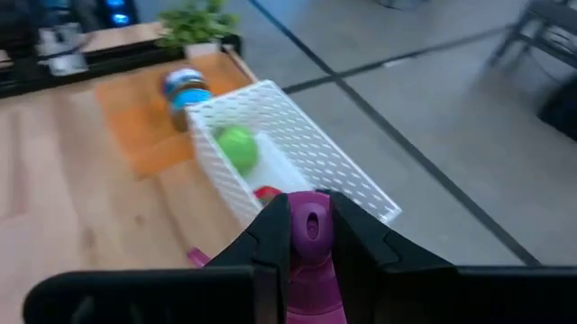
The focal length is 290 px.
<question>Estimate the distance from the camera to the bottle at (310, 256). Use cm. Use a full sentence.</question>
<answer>The bottle at (310, 256) sits 9.1 centimetres from the camera.</answer>
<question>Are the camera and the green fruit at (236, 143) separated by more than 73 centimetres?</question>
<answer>No.</answer>
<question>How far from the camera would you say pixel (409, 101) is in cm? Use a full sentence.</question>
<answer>The depth of pixel (409, 101) is 208.8 centimetres.</answer>
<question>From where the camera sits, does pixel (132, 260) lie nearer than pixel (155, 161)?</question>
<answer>Yes.</answer>
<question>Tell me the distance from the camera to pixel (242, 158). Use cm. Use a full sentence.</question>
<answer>The image puts pixel (242, 158) at a depth of 44.3 centimetres.</answer>
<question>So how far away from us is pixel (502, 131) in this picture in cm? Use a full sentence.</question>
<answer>In this image, the depth of pixel (502, 131) is roughly 198.2 centimetres.</answer>
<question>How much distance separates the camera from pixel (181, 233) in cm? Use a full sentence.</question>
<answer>The camera sees pixel (181, 233) at a depth of 42.4 centimetres.</answer>
